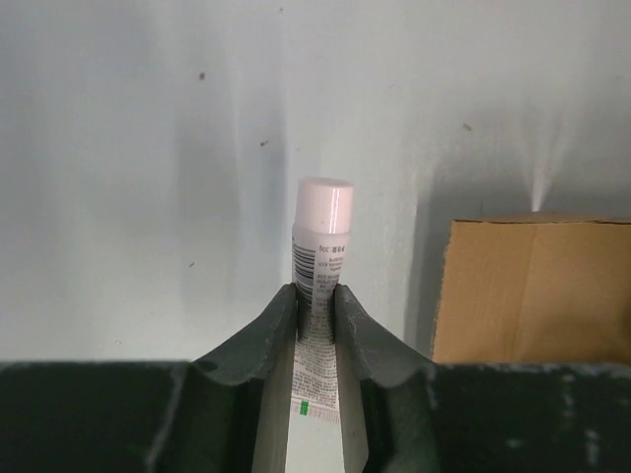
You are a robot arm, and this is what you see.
What depth would a depth sensor at the camera report for the point at (x=236, y=24) (metres)?
0.17
In this image, which is closer: the point at (x=409, y=46) or the point at (x=543, y=324)?
point at (x=409, y=46)
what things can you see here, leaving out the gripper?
a tube with a pink cap, a cardboard box
Check whether the distance from the camera to the point at (x=544, y=88) exceeds 0.1 meters.
yes
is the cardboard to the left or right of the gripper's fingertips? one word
right
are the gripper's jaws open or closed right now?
nearly closed
Where along the depth axis is the pink cap located at (x=323, y=206), counting from the camera (metres)?
0.13
